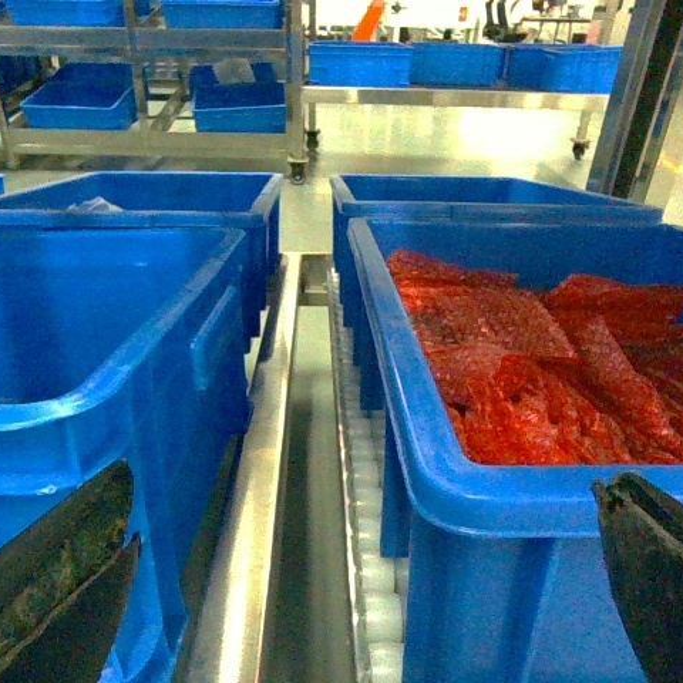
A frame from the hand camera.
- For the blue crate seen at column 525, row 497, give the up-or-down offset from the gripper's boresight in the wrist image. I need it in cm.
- 4.8 centimeters down
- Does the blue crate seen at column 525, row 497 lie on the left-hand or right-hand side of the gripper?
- Right
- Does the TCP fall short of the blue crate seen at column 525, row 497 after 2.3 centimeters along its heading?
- Yes
